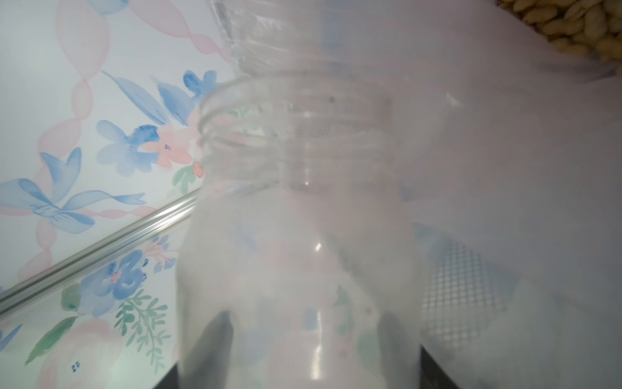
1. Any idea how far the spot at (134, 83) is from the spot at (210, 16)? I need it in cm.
16.3 centimetres
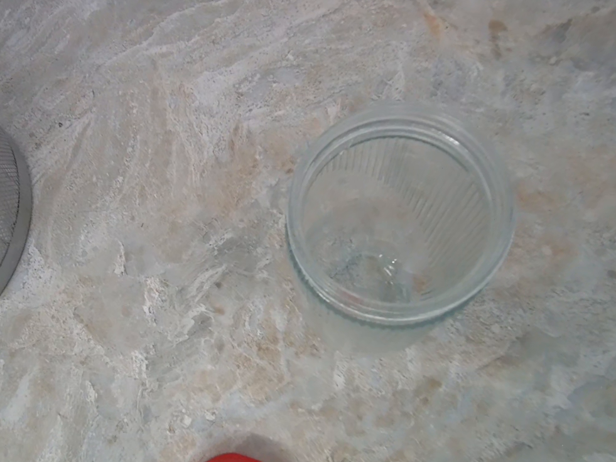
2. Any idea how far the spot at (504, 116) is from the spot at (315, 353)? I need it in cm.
19.7 centimetres
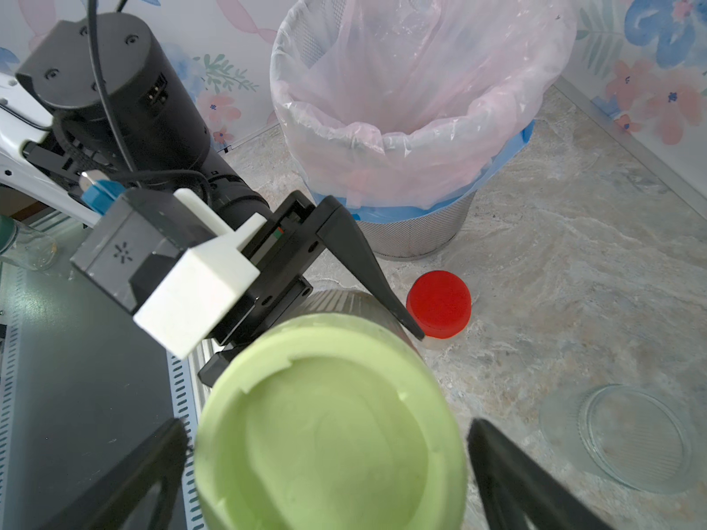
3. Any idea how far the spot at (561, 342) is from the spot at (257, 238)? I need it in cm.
44.2 centimetres
